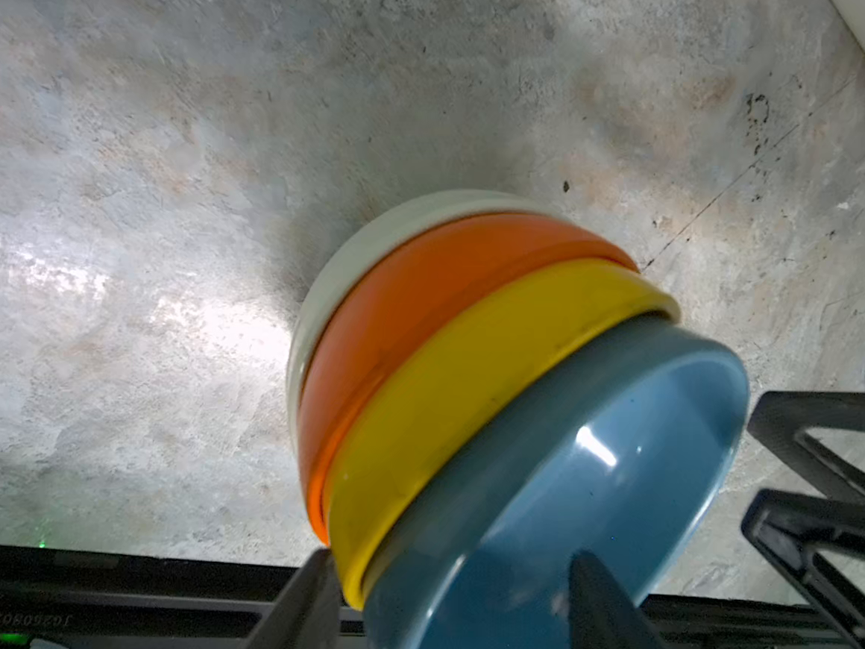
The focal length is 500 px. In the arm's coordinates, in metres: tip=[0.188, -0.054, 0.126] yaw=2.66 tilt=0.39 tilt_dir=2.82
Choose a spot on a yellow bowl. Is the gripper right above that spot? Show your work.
Yellow bowl: at (444, 383)
Where the gripper would land: (444, 573)
Gap right in the picture ≈ 0.009 m
Gap up in the picture ≈ 0.024 m
Picture right, in the arm's axes = (cos(yaw), sin(yaw)) = (cos(2.66), sin(2.66)) = (-0.886, 0.463)
Picture up, in the arm's axes = (-sin(yaw), cos(yaw)) = (-0.463, -0.886)
Move = gap right × picture right + gap up × picture up = 0.009 × (-0.886, 0.463) + 0.024 × (-0.463, -0.886) = (-0.019, -0.017) m
New position = tip + move = (0.188, -0.054) + (-0.019, -0.017) = (0.169, -0.071) m
Distance to move = √((-0.019)² + (-0.017)²) = 0.025 m
Lined up (within 0.02 m)? 0.025 ≥ 0.02, so no
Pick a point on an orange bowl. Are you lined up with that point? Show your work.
Orange bowl: at (397, 305)
Where the gripper would land: (444, 573)
Gap right in the picture ≈ 0.005 m, ignoring height (the point only appears left of the landing spot because of the viewpoint)
Gap up in the picture ≈ 0.033 m
Picture right, in the arm's axes = (cos(yaw), sin(yaw)) = (cos(2.66), sin(2.66)) = (-0.886, 0.463)
Picture up, in the arm's axes = (-sin(yaw), cos(yaw)) = (-0.463, -0.886)
Move = gap right × picture right + gap up × picture up = 0.005 × (-0.886, 0.463) + 0.033 × (-0.463, -0.886) = (-0.020, -0.027) m
New position = tip + move = (0.188, -0.054) + (-0.020, -0.027) = (0.168, -0.081) m
Distance to move = √((-0.020)² + (-0.027)²) = 0.034 m
Lined up (within 0.02 m)? 0.034 ≥ 0.02, so no
